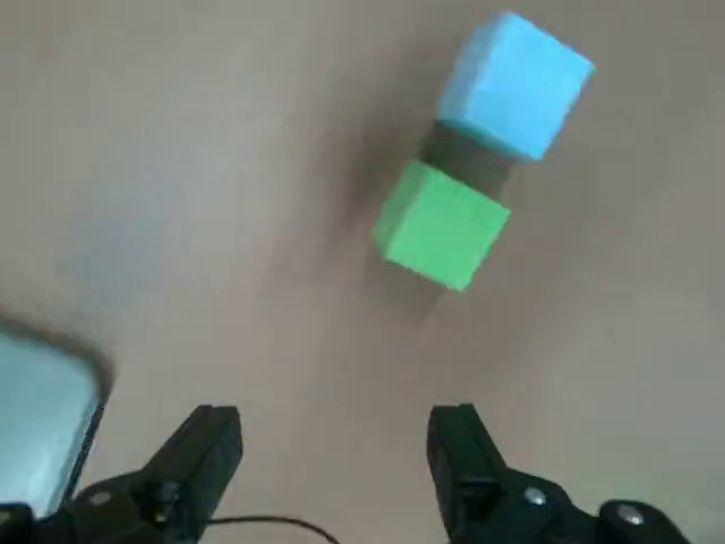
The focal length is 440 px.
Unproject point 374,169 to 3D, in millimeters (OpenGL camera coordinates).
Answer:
(6, 77, -316)

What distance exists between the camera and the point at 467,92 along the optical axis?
0.262m

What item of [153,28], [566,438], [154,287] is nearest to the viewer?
[153,28]

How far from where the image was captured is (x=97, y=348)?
33.6 cm

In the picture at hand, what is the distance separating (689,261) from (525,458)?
0.765 ft

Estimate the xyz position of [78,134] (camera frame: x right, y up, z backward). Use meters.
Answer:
(-0.188, 0.093, -0.285)

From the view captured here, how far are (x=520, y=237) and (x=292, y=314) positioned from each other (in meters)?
0.190

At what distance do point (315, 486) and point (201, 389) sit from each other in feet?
0.474

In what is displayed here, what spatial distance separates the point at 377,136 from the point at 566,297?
0.210 meters

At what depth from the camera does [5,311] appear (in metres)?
0.318

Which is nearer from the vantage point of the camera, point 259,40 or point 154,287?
point 259,40

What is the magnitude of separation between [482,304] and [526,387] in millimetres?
99

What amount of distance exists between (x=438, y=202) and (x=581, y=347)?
0.218 meters

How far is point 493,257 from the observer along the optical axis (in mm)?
350

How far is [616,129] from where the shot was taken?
0.327 metres

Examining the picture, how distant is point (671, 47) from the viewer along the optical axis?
31.1cm

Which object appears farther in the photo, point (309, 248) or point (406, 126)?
point (309, 248)

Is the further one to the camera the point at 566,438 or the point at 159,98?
the point at 566,438

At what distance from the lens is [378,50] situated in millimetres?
290

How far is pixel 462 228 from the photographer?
0.280 metres

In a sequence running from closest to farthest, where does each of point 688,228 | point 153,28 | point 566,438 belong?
point 153,28
point 688,228
point 566,438

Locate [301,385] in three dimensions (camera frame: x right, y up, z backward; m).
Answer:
(-0.054, -0.092, -0.368)

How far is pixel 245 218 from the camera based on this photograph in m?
0.317
